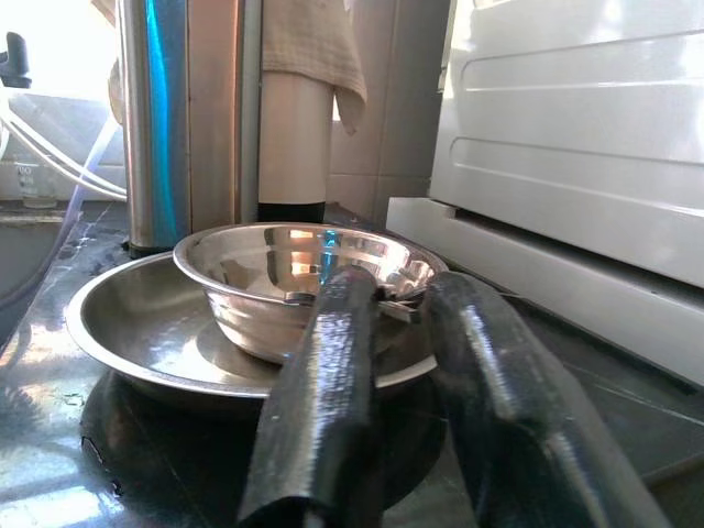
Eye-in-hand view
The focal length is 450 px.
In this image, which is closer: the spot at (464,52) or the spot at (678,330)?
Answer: The spot at (678,330) is nearer.
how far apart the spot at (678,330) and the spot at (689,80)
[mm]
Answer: Estimated: 166 mm.
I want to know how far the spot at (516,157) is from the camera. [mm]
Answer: 427 mm.
